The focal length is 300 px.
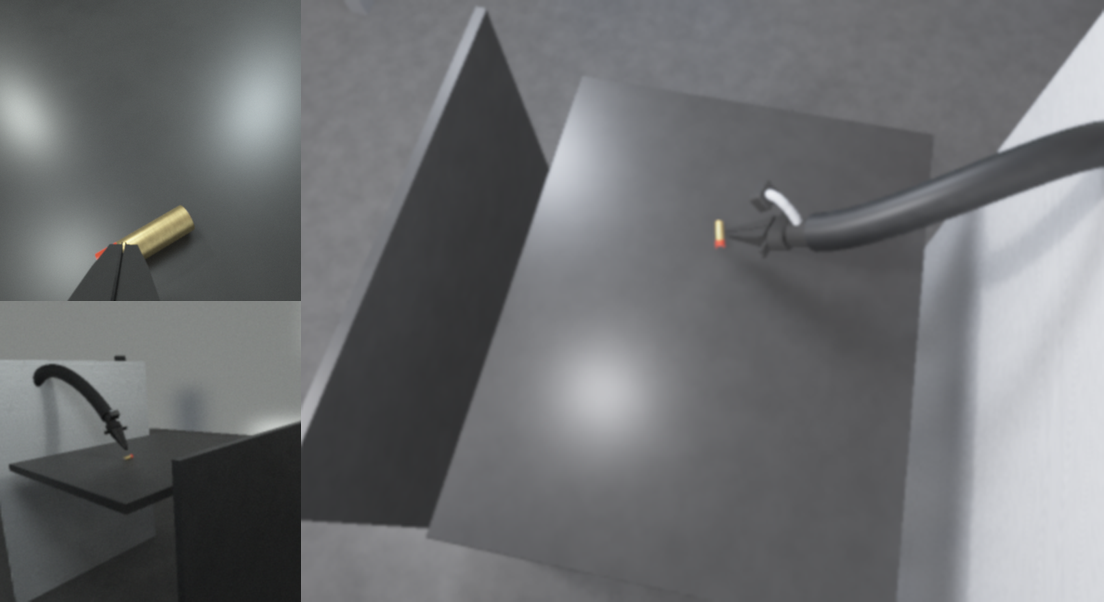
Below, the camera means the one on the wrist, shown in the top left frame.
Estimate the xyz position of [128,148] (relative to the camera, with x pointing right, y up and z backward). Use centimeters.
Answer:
(-1.5, 0.1, -19.9)

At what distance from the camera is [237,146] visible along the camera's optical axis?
0.629 ft

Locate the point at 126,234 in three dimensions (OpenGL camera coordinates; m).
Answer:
(-0.013, -0.045, -0.164)

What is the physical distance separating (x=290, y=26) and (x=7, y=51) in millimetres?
256

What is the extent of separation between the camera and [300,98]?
0.692ft

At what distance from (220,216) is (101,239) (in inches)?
2.56

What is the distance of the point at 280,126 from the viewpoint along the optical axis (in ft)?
0.649

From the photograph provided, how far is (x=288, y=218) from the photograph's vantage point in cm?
16.1

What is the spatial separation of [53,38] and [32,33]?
0.027 metres

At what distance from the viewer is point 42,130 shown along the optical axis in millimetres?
216

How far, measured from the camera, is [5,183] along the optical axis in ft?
0.628

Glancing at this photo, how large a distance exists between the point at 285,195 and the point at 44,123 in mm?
166

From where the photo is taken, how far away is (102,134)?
208 mm

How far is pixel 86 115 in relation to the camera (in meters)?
0.221

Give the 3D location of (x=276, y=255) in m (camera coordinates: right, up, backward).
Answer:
(0.061, -0.051, -0.150)

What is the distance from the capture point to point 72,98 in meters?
0.233
